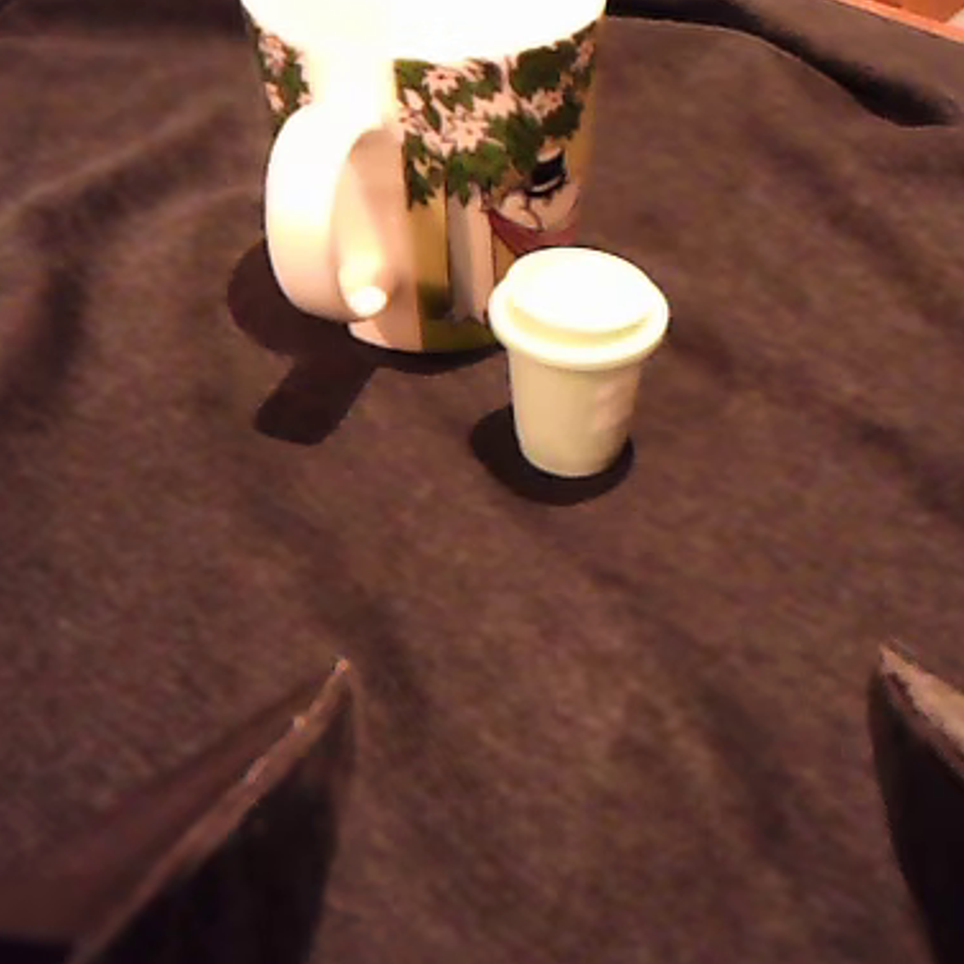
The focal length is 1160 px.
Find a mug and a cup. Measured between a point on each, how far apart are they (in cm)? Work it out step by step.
Mug: pixel (410, 98), depth ≈ 24.5 cm
Cup: pixel (581, 315), depth ≈ 23.5 cm
Gap across the image ≈ 5.9 cm
Depth gap = 24.5 - 23.5 = 1.0 cm
Straight-line distance = √(gap across the image² + depth gap²) = √(5.9² + 1.0²) = 6.0 cm
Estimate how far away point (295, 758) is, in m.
0.111
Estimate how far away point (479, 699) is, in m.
0.212
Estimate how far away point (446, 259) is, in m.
0.274
